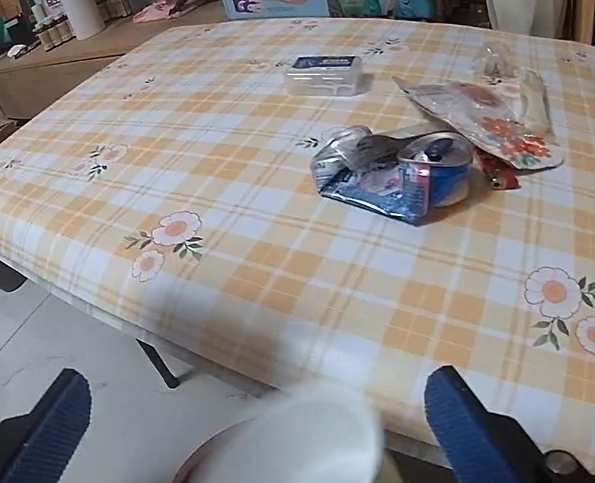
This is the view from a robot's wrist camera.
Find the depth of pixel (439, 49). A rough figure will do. 506 millimetres
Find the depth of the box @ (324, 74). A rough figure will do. 432 millimetres
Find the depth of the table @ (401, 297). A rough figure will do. 250 millimetres
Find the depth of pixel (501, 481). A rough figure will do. 72 millimetres
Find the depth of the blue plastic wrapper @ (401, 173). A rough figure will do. 292 millimetres
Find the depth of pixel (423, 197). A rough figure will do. 277 millimetres
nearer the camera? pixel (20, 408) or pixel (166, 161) Pixel (166, 161)
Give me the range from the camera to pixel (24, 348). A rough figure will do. 883 millimetres
